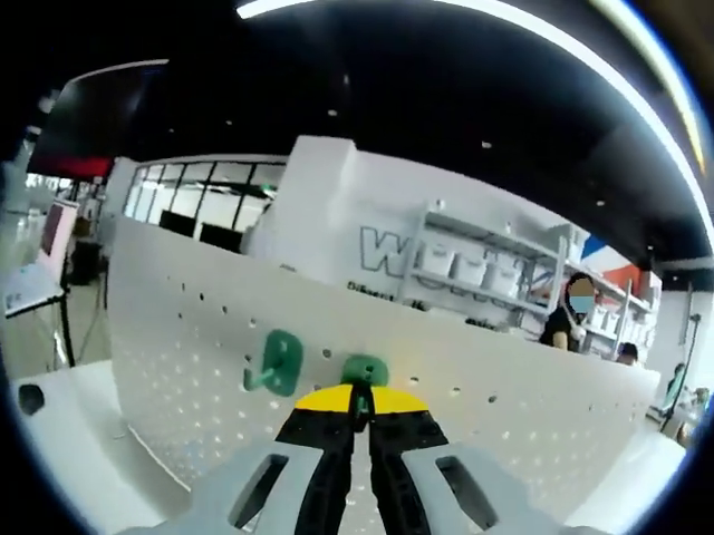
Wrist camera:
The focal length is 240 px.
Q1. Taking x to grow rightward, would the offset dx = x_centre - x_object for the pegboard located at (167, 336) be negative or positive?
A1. positive

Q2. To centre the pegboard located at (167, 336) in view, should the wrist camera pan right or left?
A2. left

